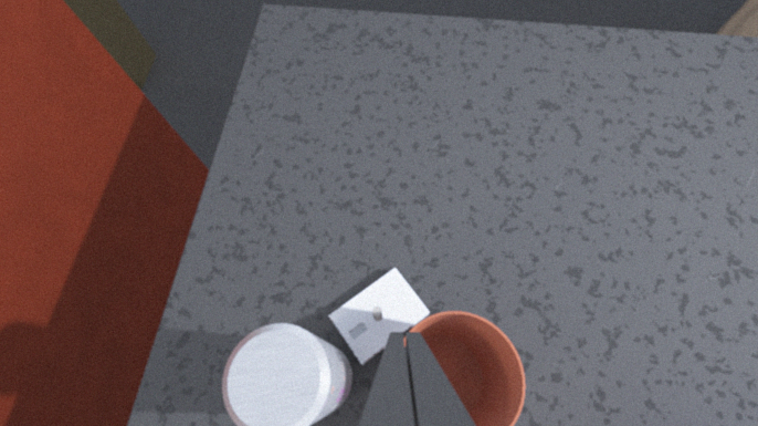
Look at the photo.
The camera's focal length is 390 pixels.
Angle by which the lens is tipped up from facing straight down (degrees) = 23
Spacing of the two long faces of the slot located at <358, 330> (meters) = 0.008
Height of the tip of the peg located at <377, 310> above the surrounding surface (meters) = 0.029
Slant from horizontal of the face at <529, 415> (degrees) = 0
